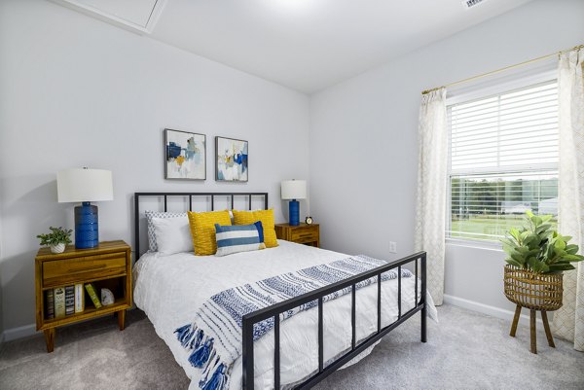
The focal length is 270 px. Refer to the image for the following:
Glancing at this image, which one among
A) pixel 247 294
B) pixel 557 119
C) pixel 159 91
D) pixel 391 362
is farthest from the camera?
pixel 159 91

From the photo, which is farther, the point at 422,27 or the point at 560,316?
the point at 422,27

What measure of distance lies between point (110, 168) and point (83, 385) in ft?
5.75

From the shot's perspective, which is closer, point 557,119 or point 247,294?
point 247,294

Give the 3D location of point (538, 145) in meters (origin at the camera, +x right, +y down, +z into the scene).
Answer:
(2.13, -0.43, 2.34)

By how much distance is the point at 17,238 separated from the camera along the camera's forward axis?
218 cm

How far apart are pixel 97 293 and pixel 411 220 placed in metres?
3.23

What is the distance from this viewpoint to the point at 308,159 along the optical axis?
14.3 ft

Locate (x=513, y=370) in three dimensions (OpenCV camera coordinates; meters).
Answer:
(1.45, 1.15, 1.78)

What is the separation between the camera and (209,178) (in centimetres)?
324

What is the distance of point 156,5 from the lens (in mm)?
2283

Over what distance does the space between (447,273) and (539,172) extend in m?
1.25

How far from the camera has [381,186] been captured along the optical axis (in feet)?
11.2

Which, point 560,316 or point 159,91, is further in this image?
point 159,91

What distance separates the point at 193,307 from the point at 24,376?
128 centimetres

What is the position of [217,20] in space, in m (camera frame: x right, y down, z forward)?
(-0.69, -1.60, 2.49)

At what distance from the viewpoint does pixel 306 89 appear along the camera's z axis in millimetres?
4168

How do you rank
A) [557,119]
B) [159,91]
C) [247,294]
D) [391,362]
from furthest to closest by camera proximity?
[159,91] → [557,119] → [391,362] → [247,294]

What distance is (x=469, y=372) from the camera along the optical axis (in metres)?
1.76

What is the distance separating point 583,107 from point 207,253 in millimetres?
3225

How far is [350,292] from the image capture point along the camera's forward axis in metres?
1.63

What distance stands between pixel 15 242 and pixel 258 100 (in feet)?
9.46

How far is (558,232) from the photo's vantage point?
7.06 ft
